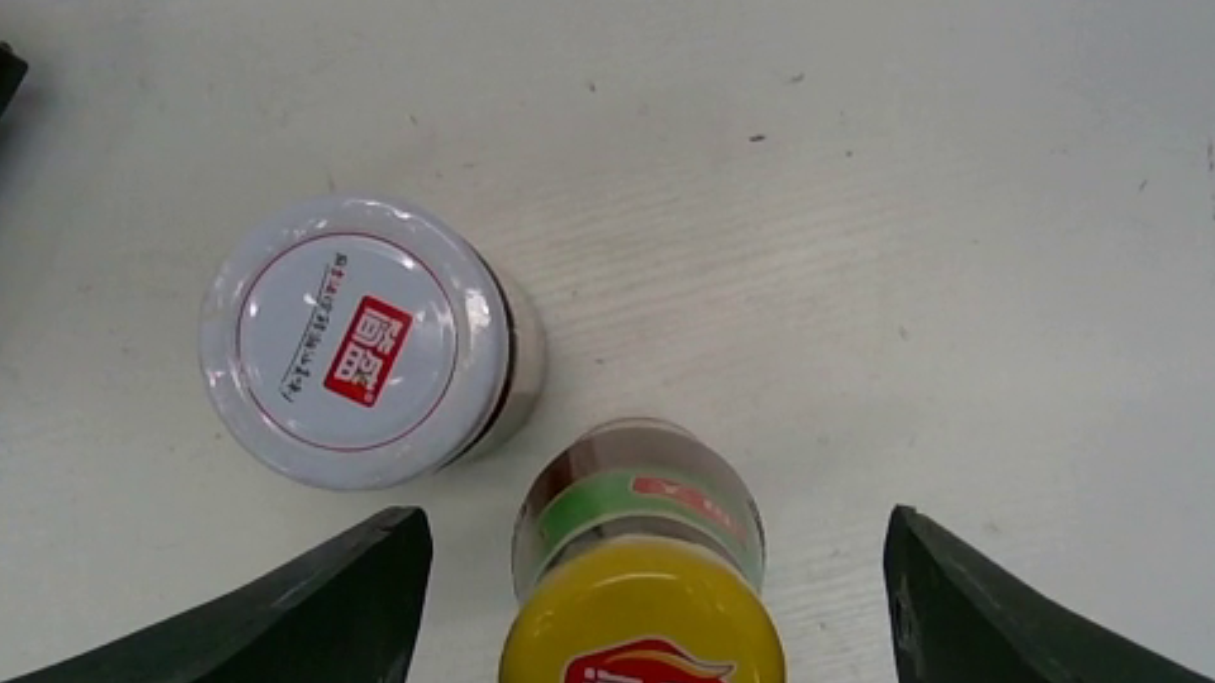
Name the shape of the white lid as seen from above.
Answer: Round
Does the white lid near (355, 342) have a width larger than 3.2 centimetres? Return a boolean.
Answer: True
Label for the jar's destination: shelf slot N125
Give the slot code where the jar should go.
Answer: N125
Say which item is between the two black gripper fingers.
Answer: The jar with the yellow lid
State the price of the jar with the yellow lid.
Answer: Can't tell from the photo
